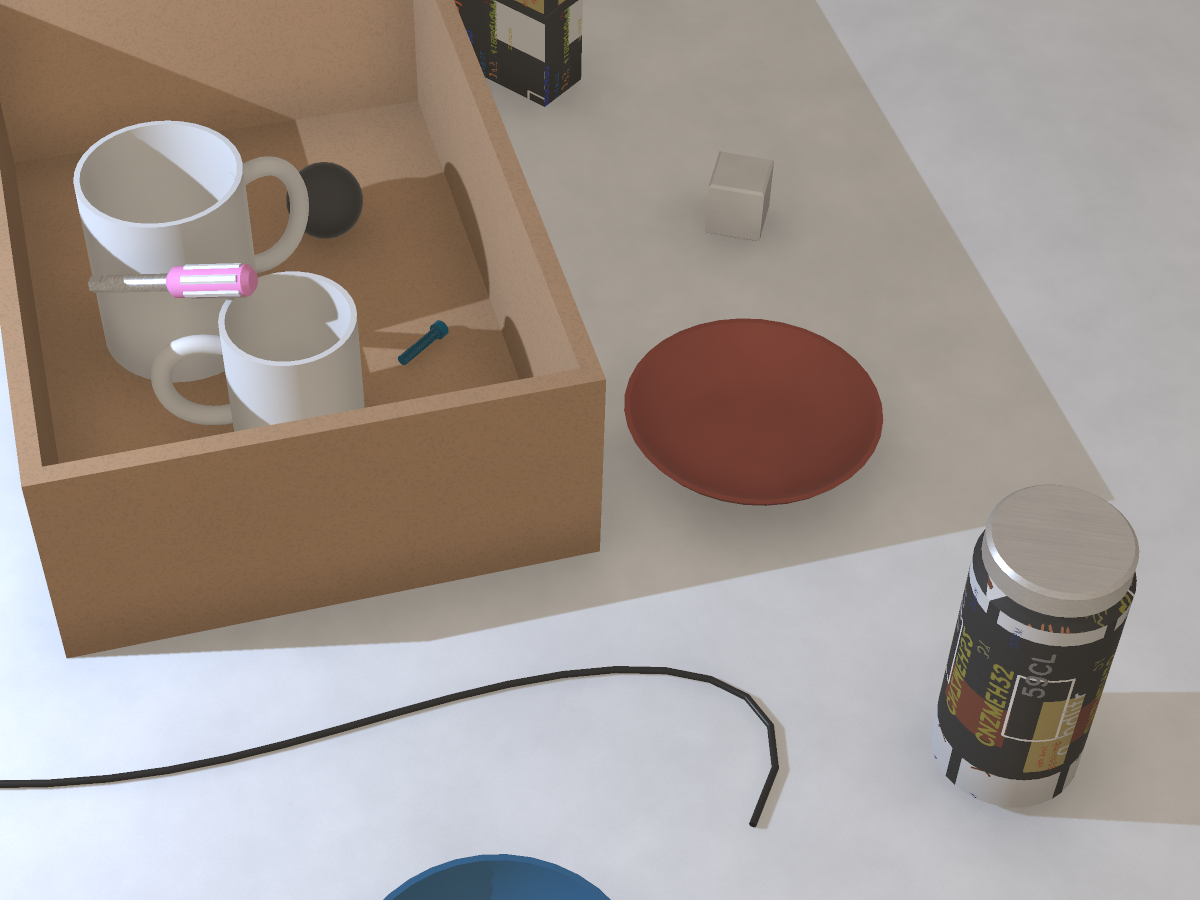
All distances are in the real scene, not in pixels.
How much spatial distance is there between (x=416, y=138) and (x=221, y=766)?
452 mm

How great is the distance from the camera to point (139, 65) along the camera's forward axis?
120.5 centimetres

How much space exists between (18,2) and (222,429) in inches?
10.79

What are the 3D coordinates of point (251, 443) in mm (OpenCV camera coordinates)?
(-152, -3, 920)

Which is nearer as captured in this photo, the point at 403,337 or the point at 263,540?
the point at 263,540

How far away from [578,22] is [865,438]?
1.150ft

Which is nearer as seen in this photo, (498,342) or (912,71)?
(498,342)

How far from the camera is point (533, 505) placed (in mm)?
1001

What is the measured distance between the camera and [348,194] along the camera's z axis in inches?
45.84

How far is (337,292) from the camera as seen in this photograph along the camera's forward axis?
3.405ft

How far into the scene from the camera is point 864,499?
1.068m

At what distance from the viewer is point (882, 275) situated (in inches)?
46.61

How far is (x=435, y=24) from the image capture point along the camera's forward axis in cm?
116.5

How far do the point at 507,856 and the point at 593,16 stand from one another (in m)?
0.644

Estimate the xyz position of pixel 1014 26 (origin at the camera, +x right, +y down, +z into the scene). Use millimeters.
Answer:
(266, -272, 1350)

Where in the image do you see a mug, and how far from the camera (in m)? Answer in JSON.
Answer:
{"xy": [278, 334], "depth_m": 1.069}

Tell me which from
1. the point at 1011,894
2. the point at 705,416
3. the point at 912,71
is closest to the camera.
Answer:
the point at 1011,894

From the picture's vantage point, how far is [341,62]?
4.074 ft

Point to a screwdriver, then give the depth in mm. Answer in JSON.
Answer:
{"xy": [185, 281], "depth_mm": 1024}
